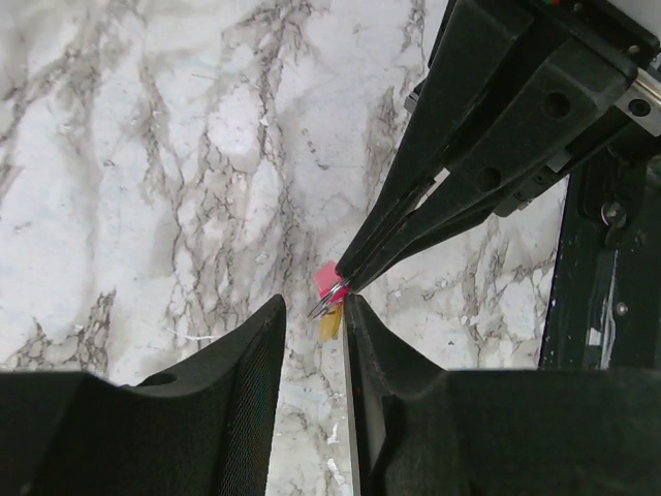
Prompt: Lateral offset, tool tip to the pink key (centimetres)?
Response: 0.4 cm to the right to line up with the pink key.

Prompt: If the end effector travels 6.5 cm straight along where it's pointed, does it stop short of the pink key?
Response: no

